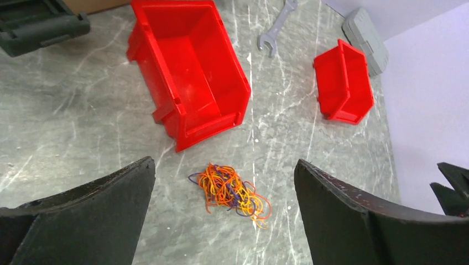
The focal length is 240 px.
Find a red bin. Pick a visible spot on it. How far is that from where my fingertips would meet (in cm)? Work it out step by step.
Where the fingertips would meet: at (224, 162), depth ≈ 14.9 cm
Red bin: at (181, 51), depth ≈ 37.7 cm
Ahead = object depth - fingertip depth = 37.7 - 14.9 = 22.8 cm
Right of the fingertips ≈ -7.6 cm
Down from the fingertips ≈ -14.9 cm
Straight-line distance = √(ahead² + right² + down²) = √(22.8² + (-7.6)² + (-14.9)²) = 28.3 cm
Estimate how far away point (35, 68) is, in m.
0.26
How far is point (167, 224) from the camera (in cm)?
31.5
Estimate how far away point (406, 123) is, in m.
0.79
